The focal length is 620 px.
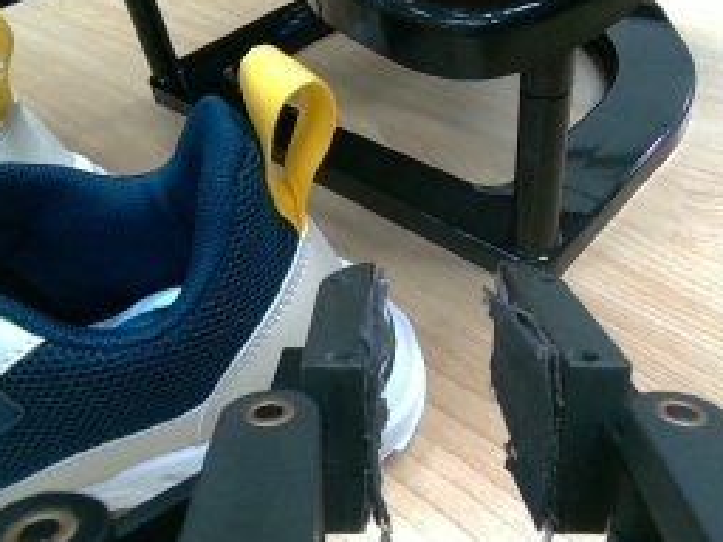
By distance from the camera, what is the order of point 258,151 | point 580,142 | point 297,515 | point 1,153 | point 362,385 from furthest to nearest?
point 580,142
point 1,153
point 258,151
point 362,385
point 297,515

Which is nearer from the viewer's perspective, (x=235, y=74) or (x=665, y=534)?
(x=665, y=534)

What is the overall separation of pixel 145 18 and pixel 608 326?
0.28 metres

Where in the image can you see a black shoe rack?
(577,97)

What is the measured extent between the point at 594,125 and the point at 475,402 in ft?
0.48

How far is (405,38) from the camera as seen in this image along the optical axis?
0.571ft

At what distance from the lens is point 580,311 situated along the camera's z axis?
0.284ft

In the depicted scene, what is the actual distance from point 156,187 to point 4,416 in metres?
0.07

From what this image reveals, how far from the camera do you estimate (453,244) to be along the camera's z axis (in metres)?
0.24

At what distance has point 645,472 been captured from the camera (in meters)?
0.07

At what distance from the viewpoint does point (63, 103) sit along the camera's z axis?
1.250ft

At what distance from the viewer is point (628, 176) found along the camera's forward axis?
24.6 cm

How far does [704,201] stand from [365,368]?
0.22 meters

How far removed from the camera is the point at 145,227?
17.4 centimetres

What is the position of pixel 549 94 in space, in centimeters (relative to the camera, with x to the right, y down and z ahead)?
(5.4, -5.1, 17.6)

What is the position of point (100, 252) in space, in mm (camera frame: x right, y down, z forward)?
(-74, -5, 178)

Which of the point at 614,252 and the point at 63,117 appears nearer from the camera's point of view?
the point at 614,252

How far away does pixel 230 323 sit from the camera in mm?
137
